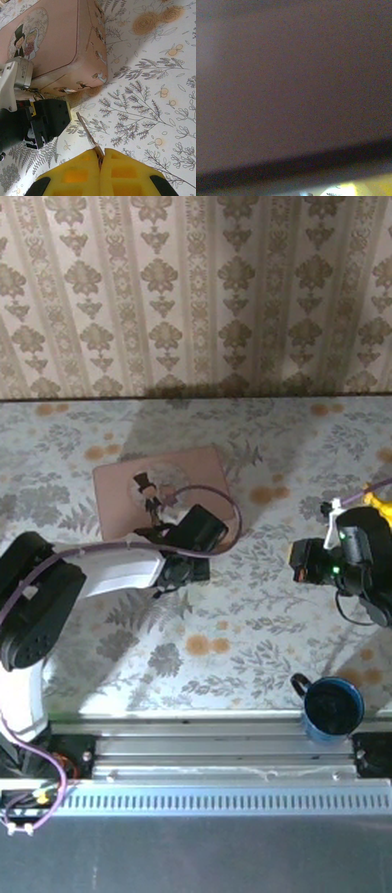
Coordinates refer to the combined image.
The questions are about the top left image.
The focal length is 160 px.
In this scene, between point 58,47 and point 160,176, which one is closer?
point 160,176

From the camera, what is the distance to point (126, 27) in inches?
11.37

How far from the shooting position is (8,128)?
20.4cm

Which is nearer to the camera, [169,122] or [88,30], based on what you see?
[169,122]

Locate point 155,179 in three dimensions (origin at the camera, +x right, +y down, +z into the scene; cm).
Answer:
(2.2, 3.2, 6.2)

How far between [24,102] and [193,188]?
0.791 feet

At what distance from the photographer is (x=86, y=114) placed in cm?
28.1

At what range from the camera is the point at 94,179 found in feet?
0.204

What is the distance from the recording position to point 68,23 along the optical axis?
0.780ft

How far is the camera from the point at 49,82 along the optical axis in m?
0.255

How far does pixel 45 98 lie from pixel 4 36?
175 millimetres

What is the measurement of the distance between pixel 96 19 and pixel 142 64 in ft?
0.382

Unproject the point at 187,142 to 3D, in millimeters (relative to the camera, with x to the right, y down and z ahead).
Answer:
(108, 54, 191)

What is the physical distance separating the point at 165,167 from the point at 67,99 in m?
0.205

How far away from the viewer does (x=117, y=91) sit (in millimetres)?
262

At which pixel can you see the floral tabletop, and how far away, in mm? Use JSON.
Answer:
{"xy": [169, 81], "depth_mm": 222}

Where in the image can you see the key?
(88, 132)

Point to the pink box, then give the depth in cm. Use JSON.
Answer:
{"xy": [55, 44], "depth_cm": 24.1}

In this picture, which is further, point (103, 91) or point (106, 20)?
point (106, 20)

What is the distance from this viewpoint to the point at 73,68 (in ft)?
0.720
